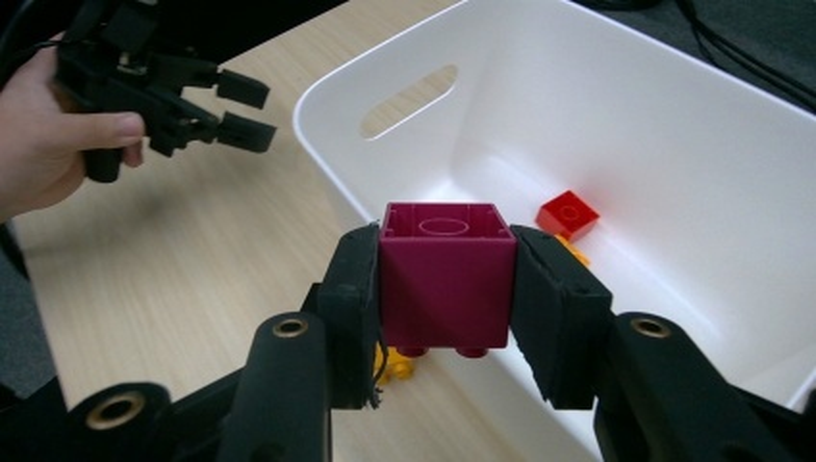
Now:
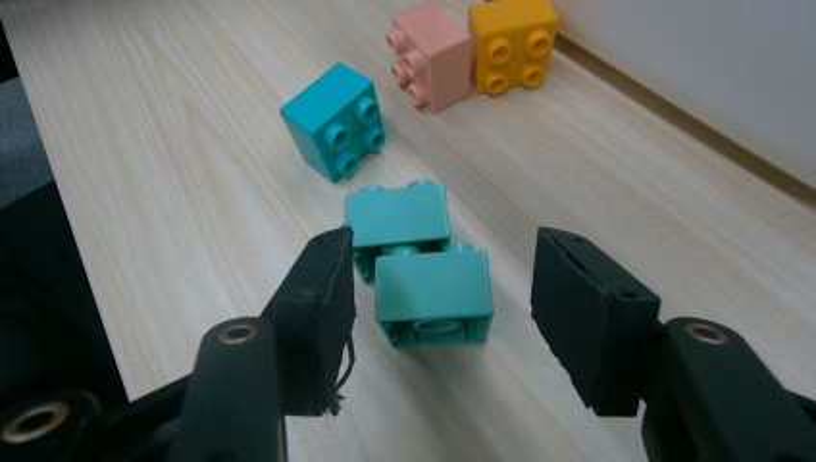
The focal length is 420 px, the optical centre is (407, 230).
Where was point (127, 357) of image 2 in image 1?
out of view
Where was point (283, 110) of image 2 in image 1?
hidden
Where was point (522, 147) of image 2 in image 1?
[394, 431]
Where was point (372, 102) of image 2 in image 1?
hidden
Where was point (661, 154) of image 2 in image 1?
[478, 441]
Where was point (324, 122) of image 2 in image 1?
hidden
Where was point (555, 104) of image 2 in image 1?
[419, 393]
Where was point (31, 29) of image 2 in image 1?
[56, 292]
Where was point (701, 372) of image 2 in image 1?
on the gripper
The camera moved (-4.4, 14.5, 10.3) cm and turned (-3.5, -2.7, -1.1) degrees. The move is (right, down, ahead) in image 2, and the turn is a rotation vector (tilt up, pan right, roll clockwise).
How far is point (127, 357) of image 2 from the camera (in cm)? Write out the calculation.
Same point in image 1: out of view, so can't triangulate
Estimated depth ≈ 14.6 cm
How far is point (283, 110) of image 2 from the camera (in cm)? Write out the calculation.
Same point in image 1: hidden, so can't triangulate
Estimated depth ≈ 15.3 cm
